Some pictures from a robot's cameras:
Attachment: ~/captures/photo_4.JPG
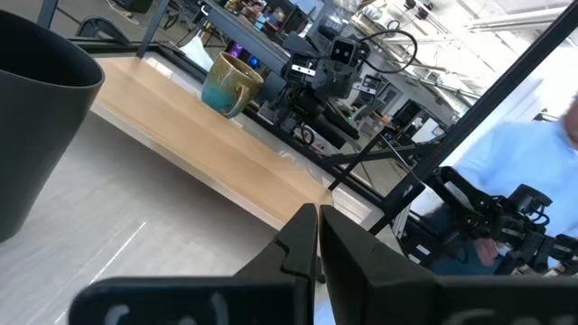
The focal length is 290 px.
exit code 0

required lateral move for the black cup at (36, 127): left
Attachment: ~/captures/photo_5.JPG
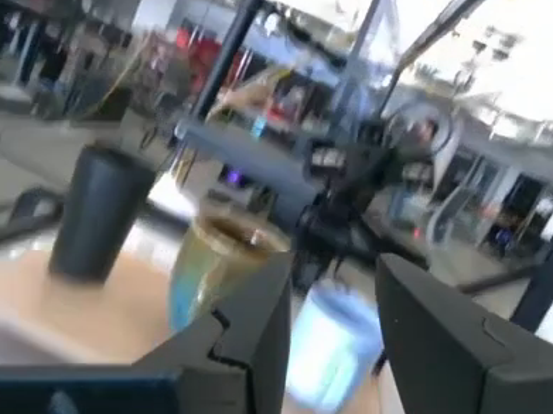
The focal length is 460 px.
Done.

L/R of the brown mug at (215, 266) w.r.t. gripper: left
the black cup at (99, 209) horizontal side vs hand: left
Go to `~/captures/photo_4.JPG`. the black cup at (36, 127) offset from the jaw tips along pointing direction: 6cm
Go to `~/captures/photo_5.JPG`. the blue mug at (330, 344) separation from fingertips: 31cm
